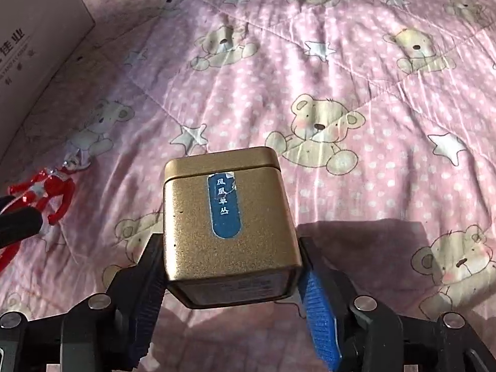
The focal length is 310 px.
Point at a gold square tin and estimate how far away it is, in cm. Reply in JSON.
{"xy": [228, 225], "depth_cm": 10.2}
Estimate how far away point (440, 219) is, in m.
0.148
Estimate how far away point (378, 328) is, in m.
0.063
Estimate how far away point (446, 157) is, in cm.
16.6
